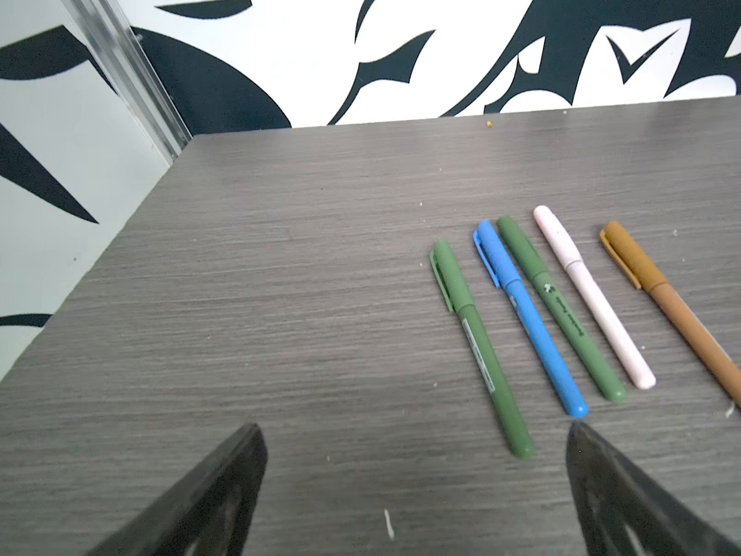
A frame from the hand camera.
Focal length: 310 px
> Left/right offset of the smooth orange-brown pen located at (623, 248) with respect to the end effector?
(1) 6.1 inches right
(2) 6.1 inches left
1
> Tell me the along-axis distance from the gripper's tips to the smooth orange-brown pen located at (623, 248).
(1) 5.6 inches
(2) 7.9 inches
1
